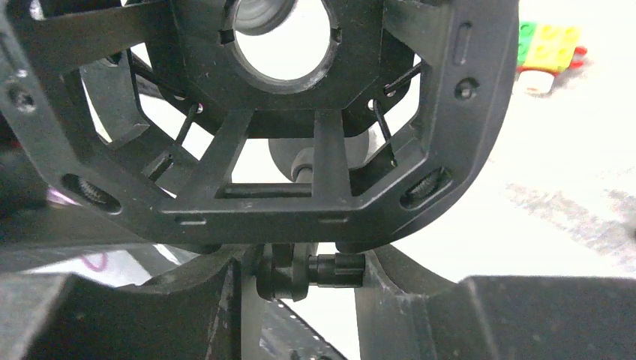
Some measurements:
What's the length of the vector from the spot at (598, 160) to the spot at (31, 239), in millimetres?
428 millimetres.

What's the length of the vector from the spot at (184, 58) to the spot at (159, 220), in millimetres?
54 millimetres.

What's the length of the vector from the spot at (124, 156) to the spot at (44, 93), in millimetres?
21 millimetres.

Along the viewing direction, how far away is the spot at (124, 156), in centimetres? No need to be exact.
8 centimetres.

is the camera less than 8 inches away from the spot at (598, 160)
No.

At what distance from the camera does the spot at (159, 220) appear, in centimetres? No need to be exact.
8 centimetres.

